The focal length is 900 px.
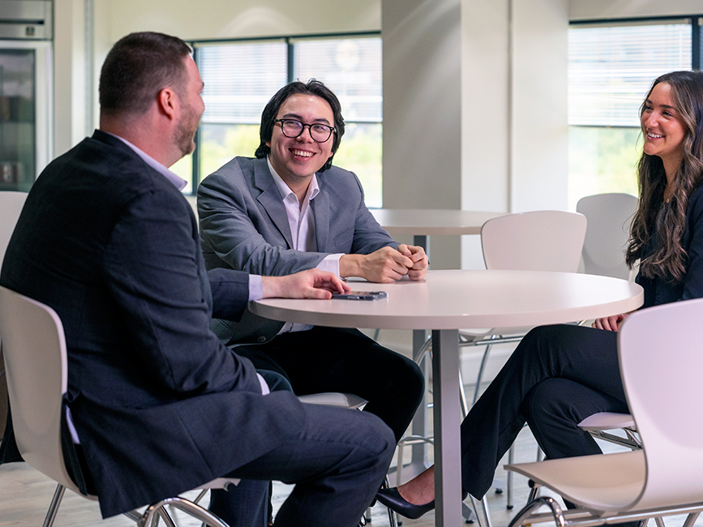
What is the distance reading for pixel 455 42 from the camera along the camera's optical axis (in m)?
4.83

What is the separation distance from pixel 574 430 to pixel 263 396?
86 centimetres

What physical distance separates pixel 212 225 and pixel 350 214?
0.44 m

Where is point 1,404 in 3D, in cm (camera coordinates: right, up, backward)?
(-150, -61, -392)

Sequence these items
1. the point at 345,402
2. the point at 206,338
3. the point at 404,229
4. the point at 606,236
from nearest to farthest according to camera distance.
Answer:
the point at 206,338 → the point at 345,402 → the point at 404,229 → the point at 606,236

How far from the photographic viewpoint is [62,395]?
155cm

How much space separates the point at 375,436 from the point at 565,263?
173 cm

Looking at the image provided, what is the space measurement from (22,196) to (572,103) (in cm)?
311

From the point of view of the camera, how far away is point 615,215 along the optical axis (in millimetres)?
4073

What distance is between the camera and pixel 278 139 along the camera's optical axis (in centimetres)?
254

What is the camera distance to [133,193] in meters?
1.53

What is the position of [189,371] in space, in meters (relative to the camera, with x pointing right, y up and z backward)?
(-0.28, -0.19, -1.58)

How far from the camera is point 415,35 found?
16.6 ft

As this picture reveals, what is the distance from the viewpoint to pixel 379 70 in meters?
6.47

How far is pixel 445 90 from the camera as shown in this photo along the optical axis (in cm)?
490

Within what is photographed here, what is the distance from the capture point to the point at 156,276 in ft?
4.99

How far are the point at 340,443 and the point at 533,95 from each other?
3.79 m

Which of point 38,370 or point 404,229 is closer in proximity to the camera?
point 38,370

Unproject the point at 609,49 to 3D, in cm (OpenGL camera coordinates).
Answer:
(146, 121, -507)

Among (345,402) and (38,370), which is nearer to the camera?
(38,370)

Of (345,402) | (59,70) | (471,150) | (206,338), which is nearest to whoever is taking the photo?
(206,338)

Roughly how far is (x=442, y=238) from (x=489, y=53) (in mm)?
1043
